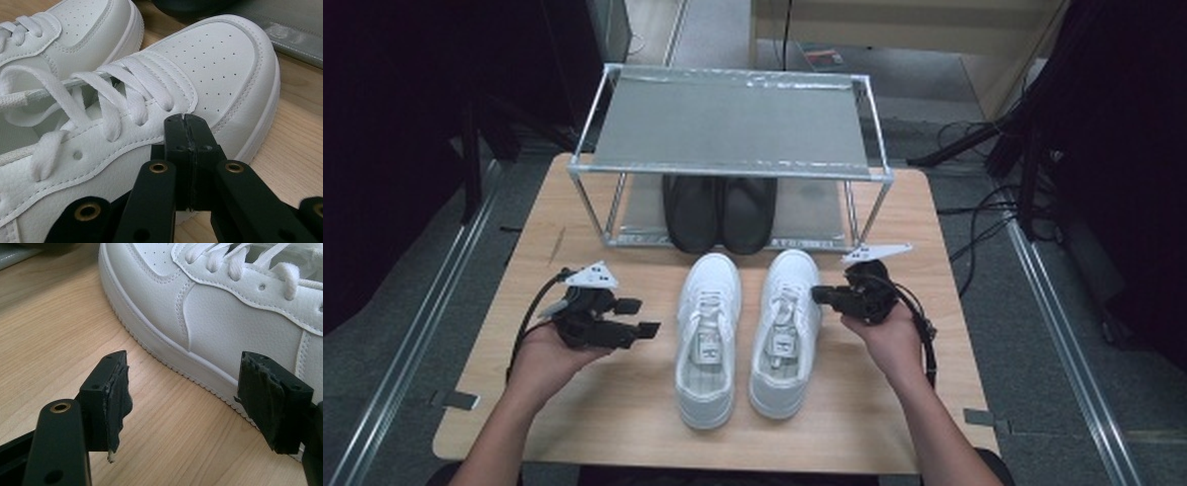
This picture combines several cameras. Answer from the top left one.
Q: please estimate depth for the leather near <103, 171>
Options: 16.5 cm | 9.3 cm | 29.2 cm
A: 9.3 cm
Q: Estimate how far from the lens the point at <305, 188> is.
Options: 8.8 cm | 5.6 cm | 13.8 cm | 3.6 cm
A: 13.8 cm
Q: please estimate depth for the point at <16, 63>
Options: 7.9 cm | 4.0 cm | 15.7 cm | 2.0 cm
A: 15.7 cm
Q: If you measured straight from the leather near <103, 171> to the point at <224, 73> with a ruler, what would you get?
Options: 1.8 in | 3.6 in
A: 3.6 in
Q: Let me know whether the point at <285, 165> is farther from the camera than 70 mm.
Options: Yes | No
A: Yes
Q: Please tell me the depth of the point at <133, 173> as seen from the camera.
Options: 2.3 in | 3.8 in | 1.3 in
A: 3.8 in
